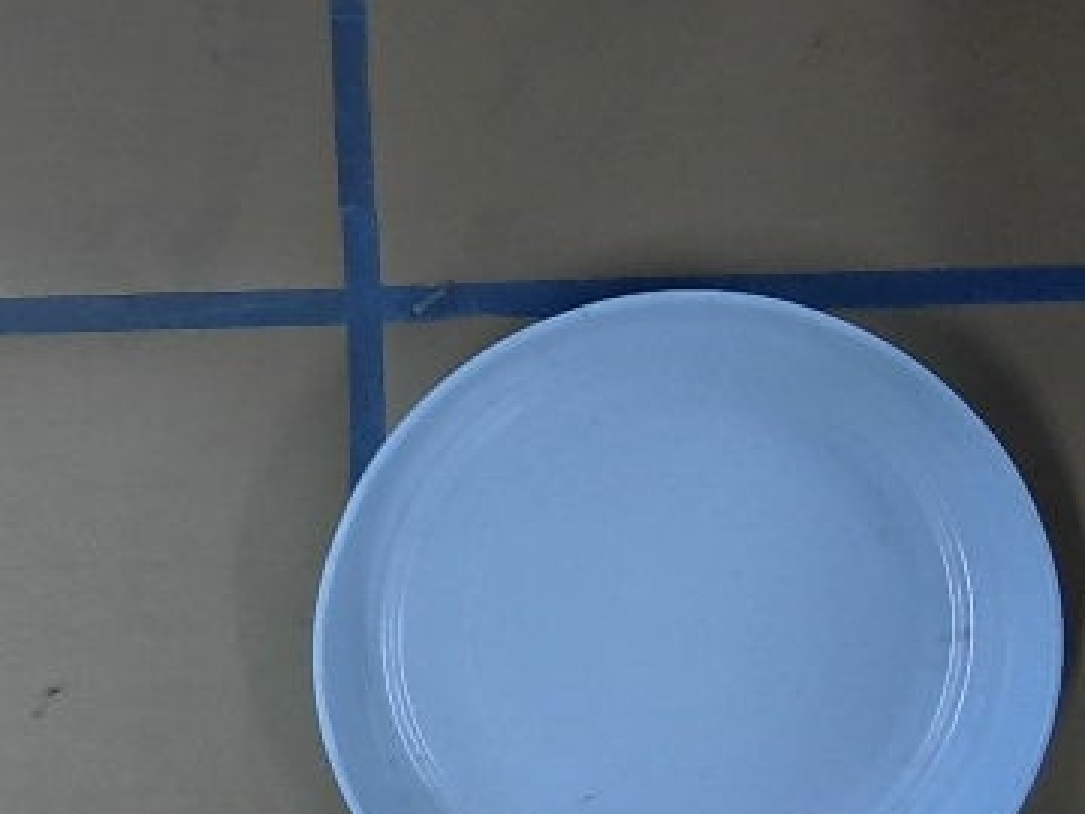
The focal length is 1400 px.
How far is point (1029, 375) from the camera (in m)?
0.39
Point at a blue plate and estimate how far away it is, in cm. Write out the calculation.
Position in the image: (688, 604)
Edges: (317, 649), (1059, 649)
Apparent size = 1059 − 317 = 742 px
Real size ≈ 20.2 cm
Distance = focal length × real size / apparent size = 1400 × 20.2 / 742 = 38.1 cm
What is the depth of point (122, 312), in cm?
39.1
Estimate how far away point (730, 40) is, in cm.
37.5
